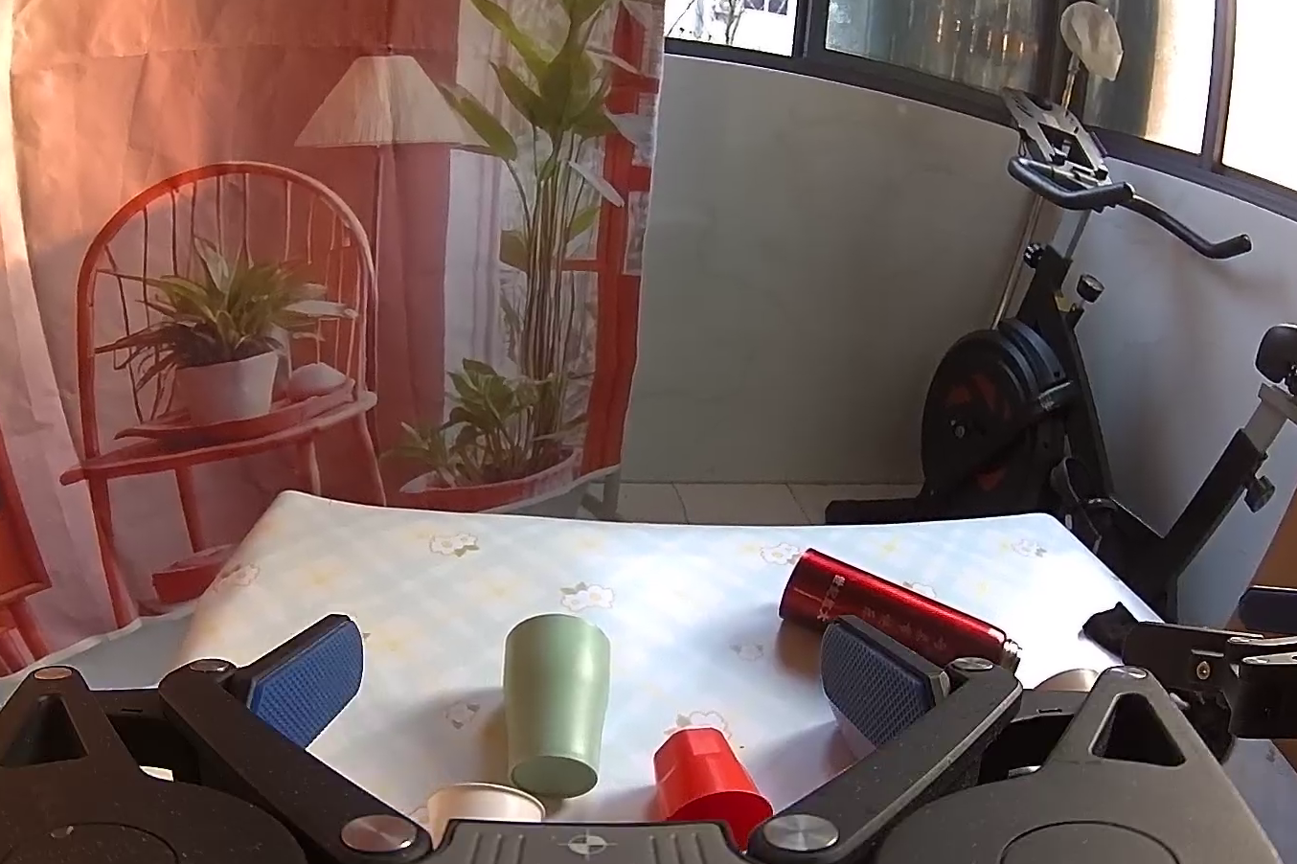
A gripper closing on the green cup at (557, 654) needs an opening of about 61 mm.
Comparing the exercise bike and the green cup at (557, 654), the smaller distance from the camera belongs to the green cup.
The red cup at (700, 776) is at a depth of 355 mm.
The distance of the white cup at (488, 802) from the red cup at (700, 776) is about 115 mm.
